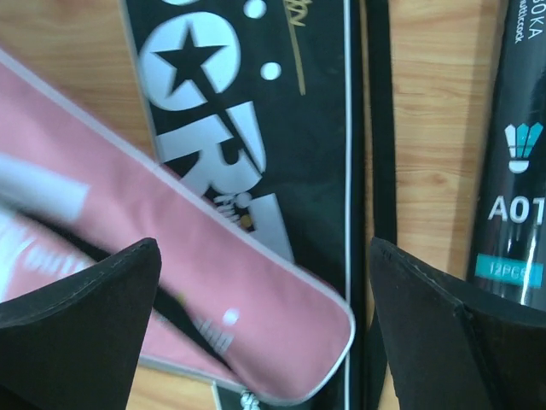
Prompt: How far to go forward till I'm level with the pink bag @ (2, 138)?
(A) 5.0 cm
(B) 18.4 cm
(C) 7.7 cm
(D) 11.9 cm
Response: (D) 11.9 cm

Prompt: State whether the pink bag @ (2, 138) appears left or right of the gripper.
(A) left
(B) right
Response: (A) left

